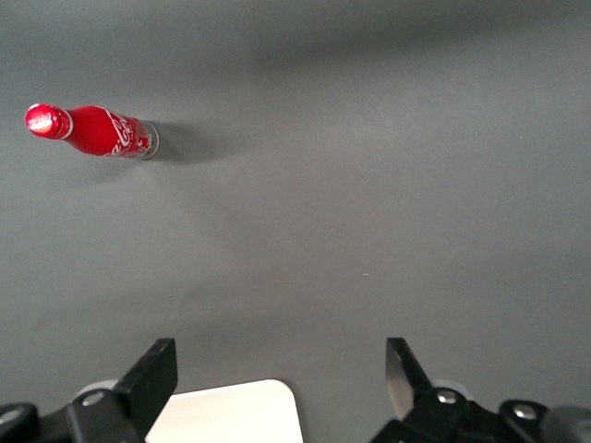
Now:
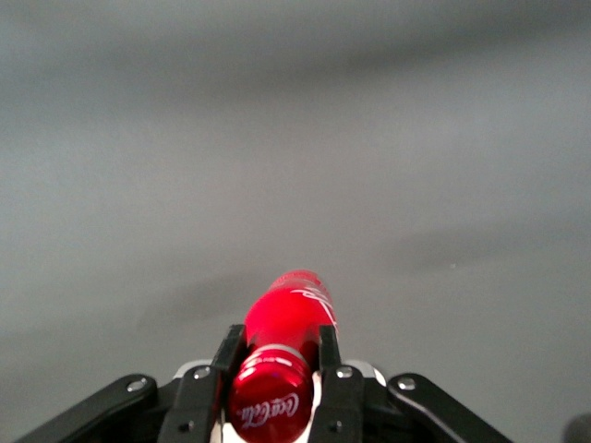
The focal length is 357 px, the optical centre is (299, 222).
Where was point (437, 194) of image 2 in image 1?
[347, 197]
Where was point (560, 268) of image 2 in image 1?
[481, 279]
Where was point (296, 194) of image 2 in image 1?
[200, 193]
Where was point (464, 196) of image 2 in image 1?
[376, 200]
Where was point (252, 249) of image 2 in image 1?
[154, 250]
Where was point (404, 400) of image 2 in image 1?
on the gripper
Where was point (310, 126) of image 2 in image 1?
[214, 124]
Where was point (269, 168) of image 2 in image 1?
[171, 165]
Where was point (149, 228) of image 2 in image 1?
[47, 224]
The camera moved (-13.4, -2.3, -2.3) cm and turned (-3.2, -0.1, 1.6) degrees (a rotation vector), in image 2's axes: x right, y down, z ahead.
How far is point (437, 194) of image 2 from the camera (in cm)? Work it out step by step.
Match in image 1: (347, 197)
Lens distortion: small
Corrected for the turn = (347, 197) rotated by (3.2, 0.1, -1.6) degrees = (347, 176)
Parallax in x = 347 − 437 = -90 px
Pixels from centre = 347 − 299 = 48 px
Depth = (focal length × move right − pixels from centre × move ahead) ÷ parallax = (357 × (-13.4) − 48 × (-2.3)) ÷ (-90) = (-4783.8 − (-110.4)) ÷ (-90) = -4673.4 ÷ (-90) = 51.9 cm
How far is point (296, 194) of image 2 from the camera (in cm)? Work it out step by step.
Match in image 1: (200, 193)
Lens distortion: small
Corrected for the turn = (200, 193) rotated by (3.2, 0.1, -1.6) degrees = (199, 176)
Parallax in x = 199 − 296 = -97 px
Pixels from centre = 199 − 299 = -100 px
Depth = (focal length × move right − pixels from centre × move ahead) ÷ parallax = (357 × (-13.4) − (-100) × (-2.3)) ÷ (-97) = (-4783.8 − 230) ÷ (-97) = -5013.8 ÷ (-97) = 51.7 cm
